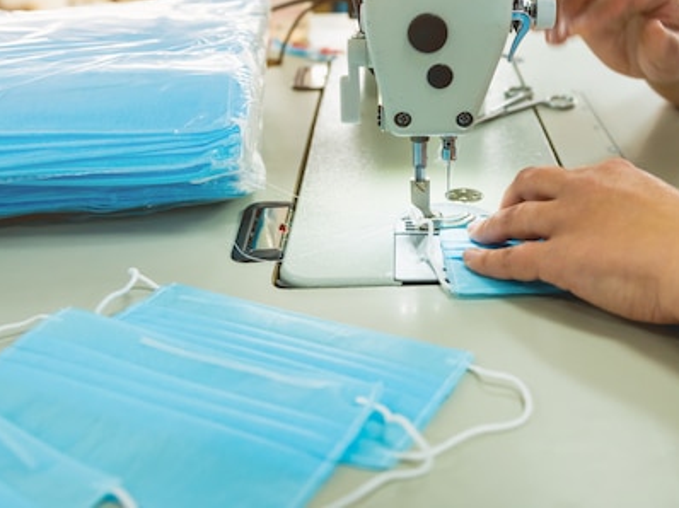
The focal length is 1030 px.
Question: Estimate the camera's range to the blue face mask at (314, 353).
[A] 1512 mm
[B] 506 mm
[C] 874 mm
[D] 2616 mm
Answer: [B]

